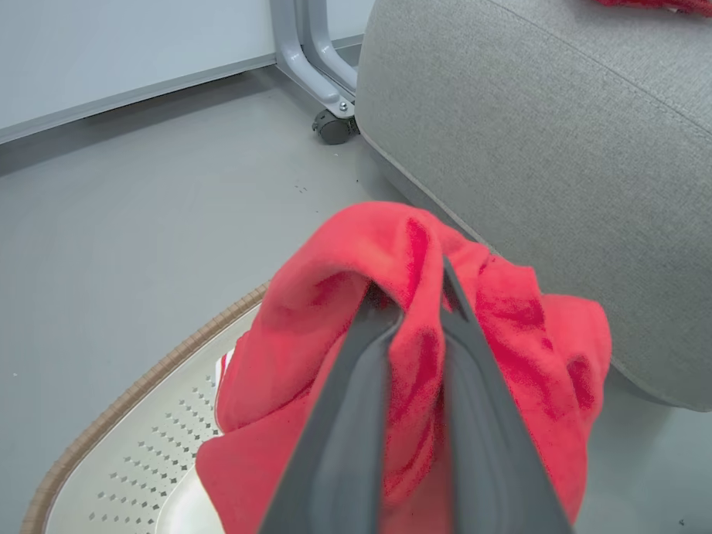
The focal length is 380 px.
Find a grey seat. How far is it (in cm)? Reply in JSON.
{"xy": [644, 171], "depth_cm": 28.5}
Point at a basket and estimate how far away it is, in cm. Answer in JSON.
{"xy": [134, 457], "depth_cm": 27.0}
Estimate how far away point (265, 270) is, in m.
0.503
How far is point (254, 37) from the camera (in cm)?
63.4
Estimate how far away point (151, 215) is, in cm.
52.3
